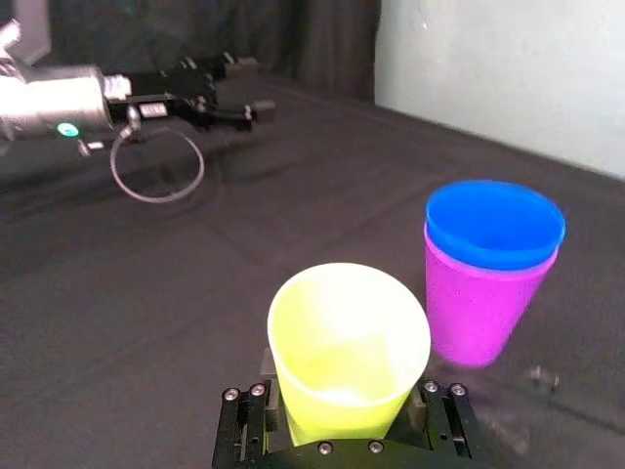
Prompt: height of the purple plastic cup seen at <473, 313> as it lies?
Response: roughly 8.0 centimetres

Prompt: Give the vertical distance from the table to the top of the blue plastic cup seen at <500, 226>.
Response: roughly 9.4 centimetres

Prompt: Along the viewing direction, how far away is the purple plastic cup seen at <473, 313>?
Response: roughly 19.2 centimetres

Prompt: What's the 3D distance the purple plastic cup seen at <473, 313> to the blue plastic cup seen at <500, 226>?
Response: roughly 5.7 centimetres

